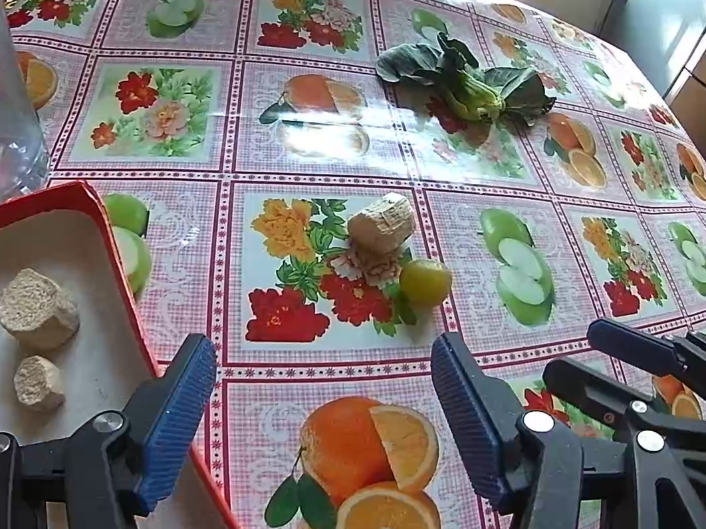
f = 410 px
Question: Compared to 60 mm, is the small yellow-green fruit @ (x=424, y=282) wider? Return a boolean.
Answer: False

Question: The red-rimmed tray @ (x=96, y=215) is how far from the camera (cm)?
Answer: 18.8 cm

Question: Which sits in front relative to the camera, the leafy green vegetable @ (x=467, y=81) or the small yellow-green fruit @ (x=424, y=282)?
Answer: The small yellow-green fruit

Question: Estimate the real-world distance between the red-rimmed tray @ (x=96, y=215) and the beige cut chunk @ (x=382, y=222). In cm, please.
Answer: 15.0 cm

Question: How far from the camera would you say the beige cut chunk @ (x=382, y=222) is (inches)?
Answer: 8.5 in

